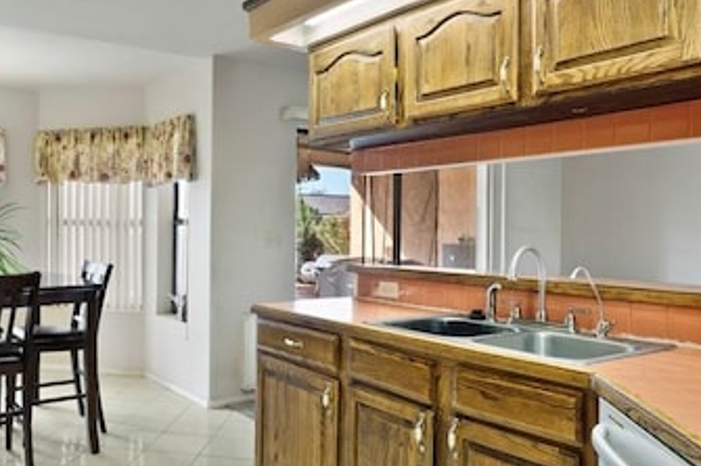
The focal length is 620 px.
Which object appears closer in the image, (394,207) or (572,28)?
(572,28)

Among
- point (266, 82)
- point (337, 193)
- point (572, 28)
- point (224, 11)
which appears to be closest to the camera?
point (572, 28)

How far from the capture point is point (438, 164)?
295 centimetres

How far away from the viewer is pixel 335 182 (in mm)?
5593

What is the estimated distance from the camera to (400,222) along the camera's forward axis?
348cm

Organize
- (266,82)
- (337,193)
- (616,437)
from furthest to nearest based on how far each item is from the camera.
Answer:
(337,193) → (266,82) → (616,437)

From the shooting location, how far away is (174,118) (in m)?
4.46

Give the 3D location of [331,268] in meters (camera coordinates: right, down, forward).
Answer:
(-0.20, 0.31, 5.45)

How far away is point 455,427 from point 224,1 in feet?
7.51

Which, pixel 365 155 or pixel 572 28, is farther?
pixel 365 155

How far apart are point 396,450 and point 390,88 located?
53.3 inches

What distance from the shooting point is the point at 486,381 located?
1.90 meters

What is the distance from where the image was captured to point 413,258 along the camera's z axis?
11.4ft

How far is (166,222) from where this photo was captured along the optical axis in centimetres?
487

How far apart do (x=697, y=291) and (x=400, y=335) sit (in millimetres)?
920

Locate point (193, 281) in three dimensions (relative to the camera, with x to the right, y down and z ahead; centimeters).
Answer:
(-117, 35, 438)

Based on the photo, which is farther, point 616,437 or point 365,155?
point 365,155

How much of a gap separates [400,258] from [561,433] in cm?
178

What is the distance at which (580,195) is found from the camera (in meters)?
3.09

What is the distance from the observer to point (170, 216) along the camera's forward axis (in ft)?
16.0

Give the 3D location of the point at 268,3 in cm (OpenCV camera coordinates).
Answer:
(-33, -92, 240)

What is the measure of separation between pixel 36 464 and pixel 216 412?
4.35 ft

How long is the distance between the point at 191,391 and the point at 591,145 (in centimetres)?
323
